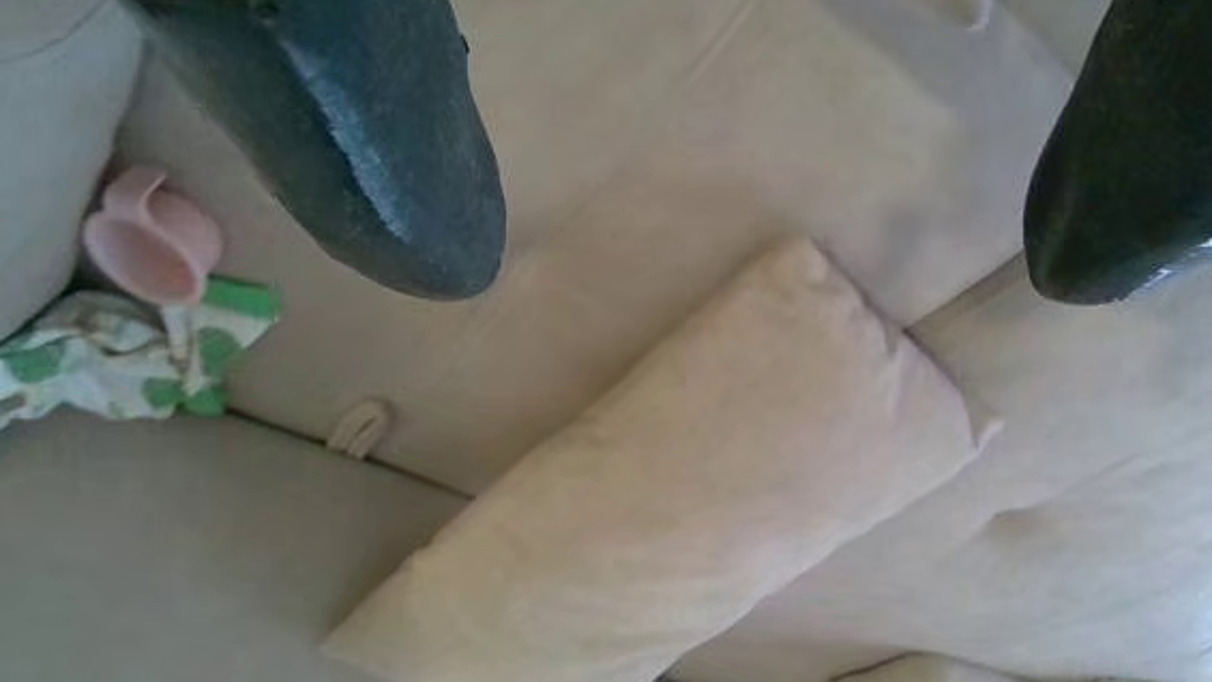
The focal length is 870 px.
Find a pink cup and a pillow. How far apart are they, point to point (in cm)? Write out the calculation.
Pink cup: at (151, 239), depth ≈ 58.2 cm
Pillow: at (784, 423), depth ≈ 62.5 cm
Offset in the image plane ≈ 45.1 cm
Depth offset = 62.5 - 58.2 = 4.3 cm
Total distance = √(offset in the image plane² + depth offset²) = √(45.1² + 4.3²) = 45.3 cm
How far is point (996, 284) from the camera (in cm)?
63.8
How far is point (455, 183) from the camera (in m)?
0.09
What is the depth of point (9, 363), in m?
0.67
